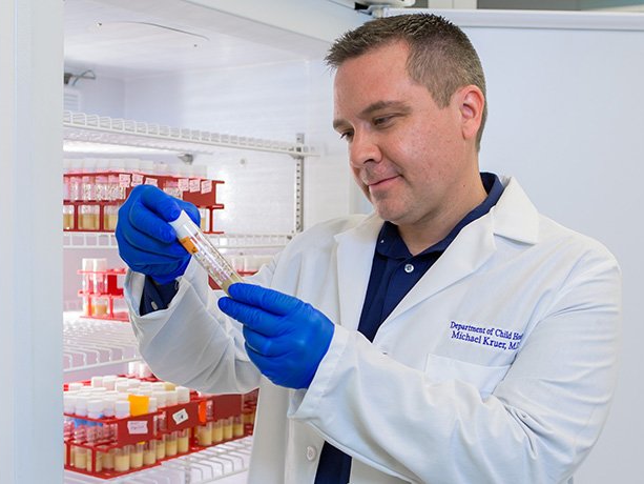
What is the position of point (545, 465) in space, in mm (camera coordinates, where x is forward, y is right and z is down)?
(1309, 374, 374)

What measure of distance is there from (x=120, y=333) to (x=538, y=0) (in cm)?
187

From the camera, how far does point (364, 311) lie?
1609mm

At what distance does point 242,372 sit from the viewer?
1772 millimetres

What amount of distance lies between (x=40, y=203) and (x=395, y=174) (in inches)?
25.8

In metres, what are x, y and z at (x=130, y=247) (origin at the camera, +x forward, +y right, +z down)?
(1.49, -0.36, 0.01)

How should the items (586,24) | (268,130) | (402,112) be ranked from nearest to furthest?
(402,112)
(586,24)
(268,130)

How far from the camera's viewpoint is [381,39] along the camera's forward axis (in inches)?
59.8

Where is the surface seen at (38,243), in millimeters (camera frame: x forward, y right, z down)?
(1415, -507, 3)

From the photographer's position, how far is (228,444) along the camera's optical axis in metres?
2.72

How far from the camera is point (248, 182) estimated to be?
2.69m

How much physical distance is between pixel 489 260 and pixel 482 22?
922mm

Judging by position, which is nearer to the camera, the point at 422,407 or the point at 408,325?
the point at 422,407

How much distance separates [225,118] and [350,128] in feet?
3.96

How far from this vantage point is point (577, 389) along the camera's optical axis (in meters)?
1.35

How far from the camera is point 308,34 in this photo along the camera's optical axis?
6.31ft

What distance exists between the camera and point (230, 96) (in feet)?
8.76

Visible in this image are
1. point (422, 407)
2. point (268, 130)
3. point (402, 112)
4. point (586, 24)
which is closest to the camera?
point (422, 407)

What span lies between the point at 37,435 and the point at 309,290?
0.62m

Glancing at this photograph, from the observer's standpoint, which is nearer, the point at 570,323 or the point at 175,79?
the point at 570,323

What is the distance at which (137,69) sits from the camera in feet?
9.03

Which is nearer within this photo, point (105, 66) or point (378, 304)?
point (378, 304)

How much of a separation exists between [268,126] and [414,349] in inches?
51.3
